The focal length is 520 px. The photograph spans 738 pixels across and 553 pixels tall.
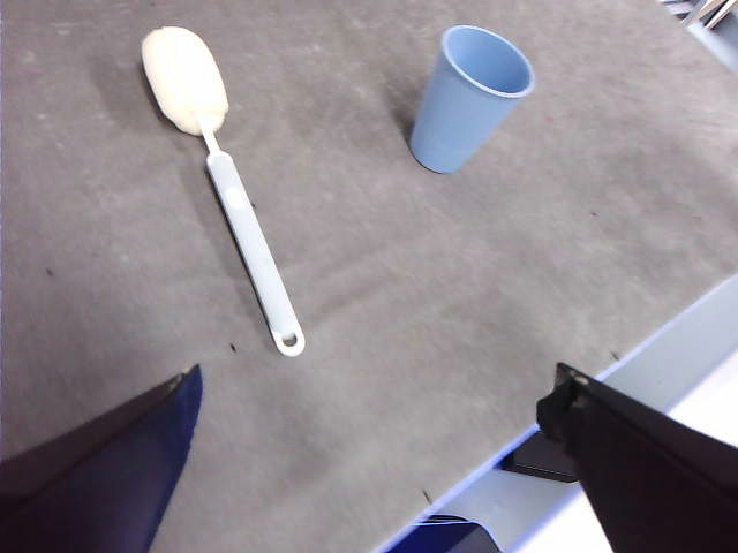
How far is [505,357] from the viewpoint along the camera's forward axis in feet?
1.356

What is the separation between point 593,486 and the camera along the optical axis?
0.114 m

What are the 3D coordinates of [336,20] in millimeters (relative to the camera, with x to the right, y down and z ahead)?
(-45, -279, 569)

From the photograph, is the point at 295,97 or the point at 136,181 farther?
the point at 295,97

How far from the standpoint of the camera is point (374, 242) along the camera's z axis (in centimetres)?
43.1

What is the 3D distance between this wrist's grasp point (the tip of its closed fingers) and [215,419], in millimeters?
221

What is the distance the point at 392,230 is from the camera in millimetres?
443

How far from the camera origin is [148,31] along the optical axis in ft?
1.546

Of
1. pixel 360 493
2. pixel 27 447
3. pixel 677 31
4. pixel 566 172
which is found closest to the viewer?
pixel 27 447

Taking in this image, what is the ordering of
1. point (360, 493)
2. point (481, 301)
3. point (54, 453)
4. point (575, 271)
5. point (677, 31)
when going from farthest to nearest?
point (677, 31) > point (575, 271) > point (481, 301) > point (360, 493) > point (54, 453)

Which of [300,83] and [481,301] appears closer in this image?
[481,301]

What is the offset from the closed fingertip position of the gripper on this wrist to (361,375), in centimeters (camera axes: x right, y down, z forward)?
(-1.1, 4.2, 23.4)

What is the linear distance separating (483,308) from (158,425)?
1.148 ft

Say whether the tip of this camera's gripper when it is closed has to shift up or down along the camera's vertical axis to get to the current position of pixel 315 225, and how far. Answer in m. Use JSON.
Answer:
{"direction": "up", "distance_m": 0.069}

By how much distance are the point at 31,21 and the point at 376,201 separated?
1.059 feet

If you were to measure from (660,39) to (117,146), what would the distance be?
79.4 centimetres

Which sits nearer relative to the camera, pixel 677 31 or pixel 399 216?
pixel 399 216

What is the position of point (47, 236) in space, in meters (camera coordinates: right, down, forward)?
(-0.217, -0.027, 0.346)

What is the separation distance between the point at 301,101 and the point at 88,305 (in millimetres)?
264

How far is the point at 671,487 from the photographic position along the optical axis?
8.9cm

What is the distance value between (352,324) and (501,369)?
0.401 ft

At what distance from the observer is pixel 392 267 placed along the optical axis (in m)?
0.423

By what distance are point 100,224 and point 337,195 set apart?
0.179m

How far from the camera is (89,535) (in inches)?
3.47

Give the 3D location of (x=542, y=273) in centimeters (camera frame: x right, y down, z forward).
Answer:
(14.9, -0.3, 47.3)

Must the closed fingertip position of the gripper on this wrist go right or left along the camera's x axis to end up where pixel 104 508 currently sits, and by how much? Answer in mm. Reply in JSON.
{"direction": "left", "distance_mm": 48}

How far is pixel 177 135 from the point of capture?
0.423m
